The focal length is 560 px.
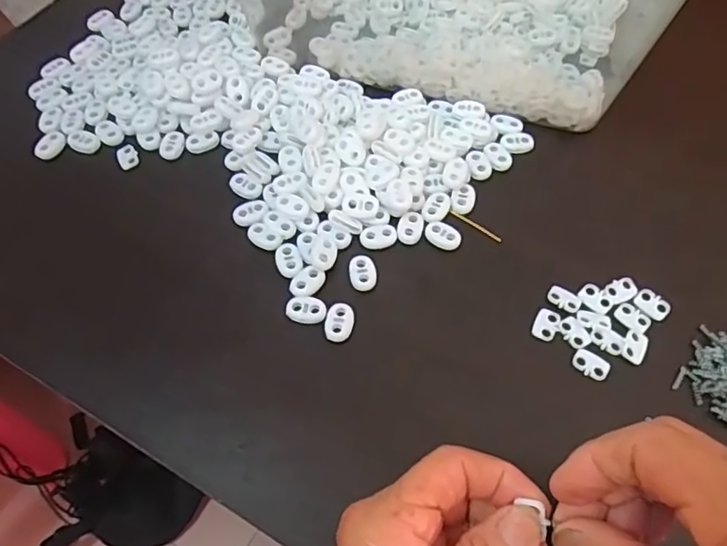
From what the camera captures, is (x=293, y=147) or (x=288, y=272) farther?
(x=293, y=147)

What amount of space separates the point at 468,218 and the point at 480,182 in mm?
31

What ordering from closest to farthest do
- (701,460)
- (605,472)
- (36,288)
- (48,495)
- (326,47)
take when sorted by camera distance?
1. (701,460)
2. (605,472)
3. (36,288)
4. (326,47)
5. (48,495)

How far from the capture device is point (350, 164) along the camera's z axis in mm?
358

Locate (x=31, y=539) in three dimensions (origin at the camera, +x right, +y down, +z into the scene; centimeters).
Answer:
(-56.2, 45.1, 94.7)

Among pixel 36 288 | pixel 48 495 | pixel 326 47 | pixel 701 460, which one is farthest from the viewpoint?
pixel 48 495

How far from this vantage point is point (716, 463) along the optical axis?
6.56 inches

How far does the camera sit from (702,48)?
446mm

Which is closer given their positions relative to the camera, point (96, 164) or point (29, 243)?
point (29, 243)

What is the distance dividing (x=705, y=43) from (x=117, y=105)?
0.455 meters

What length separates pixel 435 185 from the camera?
359mm

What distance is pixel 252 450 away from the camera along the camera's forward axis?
0.277 meters

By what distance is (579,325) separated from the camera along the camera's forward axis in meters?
0.313

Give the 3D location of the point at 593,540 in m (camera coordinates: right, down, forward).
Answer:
(0.082, 0.095, 0.200)

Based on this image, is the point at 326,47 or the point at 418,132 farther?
the point at 326,47

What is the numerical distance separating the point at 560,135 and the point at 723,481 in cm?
27.6

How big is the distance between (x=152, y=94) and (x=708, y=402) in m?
0.391

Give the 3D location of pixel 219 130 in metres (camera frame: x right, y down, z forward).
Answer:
(-0.098, -0.097, 0.381)

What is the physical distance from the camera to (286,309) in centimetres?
31.5

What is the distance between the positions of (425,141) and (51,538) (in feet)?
3.110

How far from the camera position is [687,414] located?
29.2 centimetres

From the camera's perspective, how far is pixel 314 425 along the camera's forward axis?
11.30 inches

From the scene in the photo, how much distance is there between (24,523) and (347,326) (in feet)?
3.025
